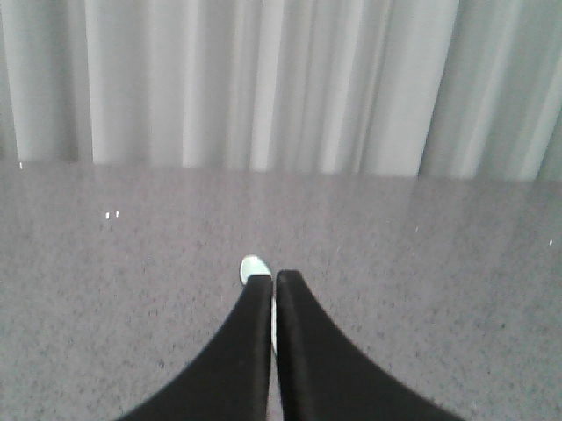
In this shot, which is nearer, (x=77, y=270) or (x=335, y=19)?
(x=77, y=270)

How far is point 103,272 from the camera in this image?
18.03 inches

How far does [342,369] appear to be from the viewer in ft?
0.24

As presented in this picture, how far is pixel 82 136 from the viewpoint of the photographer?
0.74m

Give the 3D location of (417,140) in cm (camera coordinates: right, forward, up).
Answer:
(26.0, 77.6, 9.1)

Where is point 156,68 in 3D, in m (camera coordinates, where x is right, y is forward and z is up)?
(-0.187, 0.716, 0.202)

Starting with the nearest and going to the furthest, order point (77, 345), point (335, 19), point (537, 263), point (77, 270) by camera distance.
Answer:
1. point (77, 345)
2. point (77, 270)
3. point (537, 263)
4. point (335, 19)

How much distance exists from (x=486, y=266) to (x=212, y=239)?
1.105 feet

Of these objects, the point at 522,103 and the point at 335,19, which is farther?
the point at 522,103

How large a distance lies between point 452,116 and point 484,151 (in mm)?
96

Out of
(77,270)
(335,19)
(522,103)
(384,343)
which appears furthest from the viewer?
(522,103)

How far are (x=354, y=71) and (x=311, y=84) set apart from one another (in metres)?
0.08

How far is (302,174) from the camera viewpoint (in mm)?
771

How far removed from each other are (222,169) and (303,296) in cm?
66.5

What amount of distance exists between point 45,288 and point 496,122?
29.97 inches

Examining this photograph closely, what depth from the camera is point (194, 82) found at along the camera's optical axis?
690 mm

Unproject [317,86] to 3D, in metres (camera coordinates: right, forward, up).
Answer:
(0.080, 0.746, 0.180)

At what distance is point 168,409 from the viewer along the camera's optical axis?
0.201ft

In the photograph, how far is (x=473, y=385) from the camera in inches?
14.27

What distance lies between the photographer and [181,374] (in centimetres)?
7.2

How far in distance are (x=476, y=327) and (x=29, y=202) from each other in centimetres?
55.6

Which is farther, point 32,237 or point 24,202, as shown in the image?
point 24,202

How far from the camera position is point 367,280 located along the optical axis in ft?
1.59
